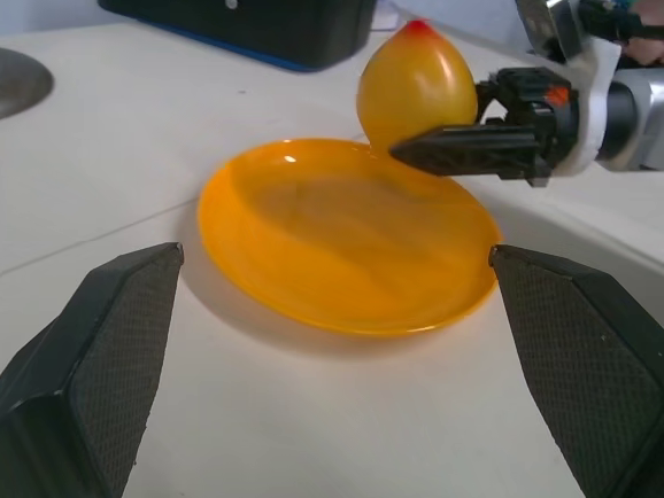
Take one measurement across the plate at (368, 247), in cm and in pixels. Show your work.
Actual span ≈ 18.4 cm
Endpoints: (208, 183), (486, 295)
Span in the image = √((486 − 208)² + (295 − 183)²) = 300 px
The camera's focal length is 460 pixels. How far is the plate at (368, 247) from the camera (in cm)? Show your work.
Distance from the camera = focal length × actual span / span in the image = 460 × 18.4 / 300 = 28.2 cm
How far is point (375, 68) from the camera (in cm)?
25.4
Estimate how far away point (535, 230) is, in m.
0.333
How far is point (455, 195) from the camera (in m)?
0.332
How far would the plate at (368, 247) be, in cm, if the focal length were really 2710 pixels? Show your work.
Distance from the camera = focal length × actual span / span in the image = 2710 × 18.4 / 300 = 166.2 cm
